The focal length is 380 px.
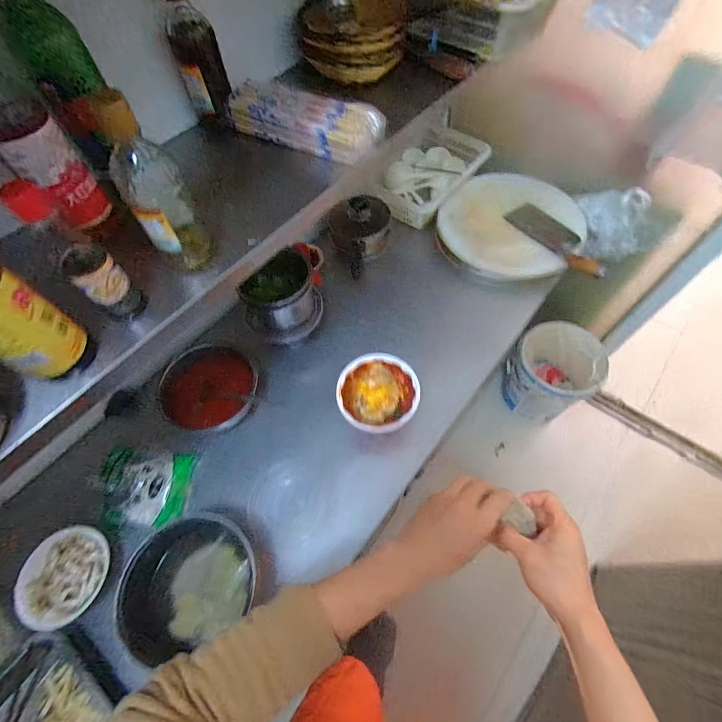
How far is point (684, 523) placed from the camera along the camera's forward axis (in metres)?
1.38

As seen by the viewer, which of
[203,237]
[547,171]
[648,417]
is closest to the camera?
[203,237]

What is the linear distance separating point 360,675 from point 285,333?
2.230ft

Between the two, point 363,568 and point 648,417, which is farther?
point 648,417

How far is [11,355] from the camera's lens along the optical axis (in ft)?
1.19

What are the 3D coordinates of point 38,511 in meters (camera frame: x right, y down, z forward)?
(-0.658, 0.308, 0.767)

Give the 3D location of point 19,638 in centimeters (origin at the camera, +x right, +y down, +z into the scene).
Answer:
(-51.9, 42.1, 57.2)

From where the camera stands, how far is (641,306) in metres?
1.18

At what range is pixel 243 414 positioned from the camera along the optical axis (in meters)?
0.79

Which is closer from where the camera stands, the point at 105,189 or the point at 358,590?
the point at 358,590

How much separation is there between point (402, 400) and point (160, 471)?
490 millimetres

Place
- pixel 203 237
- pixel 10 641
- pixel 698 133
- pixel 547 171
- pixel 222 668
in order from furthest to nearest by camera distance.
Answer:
pixel 547 171 > pixel 698 133 > pixel 10 641 > pixel 203 237 > pixel 222 668

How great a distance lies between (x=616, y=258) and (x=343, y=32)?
919mm

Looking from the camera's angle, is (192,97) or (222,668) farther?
(192,97)

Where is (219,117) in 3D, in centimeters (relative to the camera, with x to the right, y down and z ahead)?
(-22.9, -39.5, 61.0)

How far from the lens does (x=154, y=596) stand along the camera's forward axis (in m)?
0.61

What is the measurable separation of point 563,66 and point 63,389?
1.12m

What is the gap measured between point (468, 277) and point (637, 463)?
1.14 m

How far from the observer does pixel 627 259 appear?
1.13 m

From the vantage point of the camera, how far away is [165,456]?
74.2 cm

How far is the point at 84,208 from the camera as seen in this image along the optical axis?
1.514 ft

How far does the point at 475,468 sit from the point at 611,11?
1.30 metres

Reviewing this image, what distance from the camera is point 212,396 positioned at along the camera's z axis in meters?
0.79
